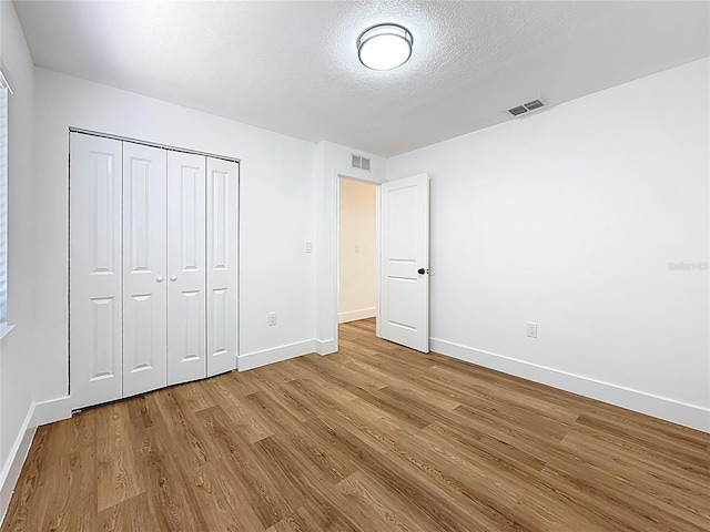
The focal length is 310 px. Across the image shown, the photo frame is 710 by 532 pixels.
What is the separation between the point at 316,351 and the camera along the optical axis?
3.59m

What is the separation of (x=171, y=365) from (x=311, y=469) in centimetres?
166

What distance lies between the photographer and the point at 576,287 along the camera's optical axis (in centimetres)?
256

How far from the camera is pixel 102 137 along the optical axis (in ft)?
7.55

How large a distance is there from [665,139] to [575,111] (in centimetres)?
65

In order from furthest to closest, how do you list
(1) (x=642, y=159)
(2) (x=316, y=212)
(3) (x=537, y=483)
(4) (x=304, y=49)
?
(2) (x=316, y=212), (1) (x=642, y=159), (4) (x=304, y=49), (3) (x=537, y=483)

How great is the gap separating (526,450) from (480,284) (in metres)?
1.69

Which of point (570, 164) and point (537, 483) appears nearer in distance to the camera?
point (537, 483)

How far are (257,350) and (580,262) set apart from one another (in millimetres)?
3035

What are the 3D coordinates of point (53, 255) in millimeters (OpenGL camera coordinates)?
(-2055, 72, -2117)

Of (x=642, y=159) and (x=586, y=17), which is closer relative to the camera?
(x=586, y=17)

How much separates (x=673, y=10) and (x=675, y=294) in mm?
1693

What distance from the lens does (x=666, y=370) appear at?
2.16 metres

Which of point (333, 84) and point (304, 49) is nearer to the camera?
point (304, 49)

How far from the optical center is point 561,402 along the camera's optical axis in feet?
7.91

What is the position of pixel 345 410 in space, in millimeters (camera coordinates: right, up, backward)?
(-69, -1062, -2275)

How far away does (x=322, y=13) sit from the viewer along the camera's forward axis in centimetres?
162

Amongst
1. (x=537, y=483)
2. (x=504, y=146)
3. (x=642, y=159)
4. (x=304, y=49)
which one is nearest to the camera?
(x=537, y=483)

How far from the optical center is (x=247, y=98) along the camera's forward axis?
8.20 feet

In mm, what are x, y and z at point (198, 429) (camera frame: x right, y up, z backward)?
(-1023, -1066, -2021)

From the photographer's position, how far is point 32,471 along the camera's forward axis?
5.26 feet

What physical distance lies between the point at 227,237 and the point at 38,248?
1266mm

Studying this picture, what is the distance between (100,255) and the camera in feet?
7.54
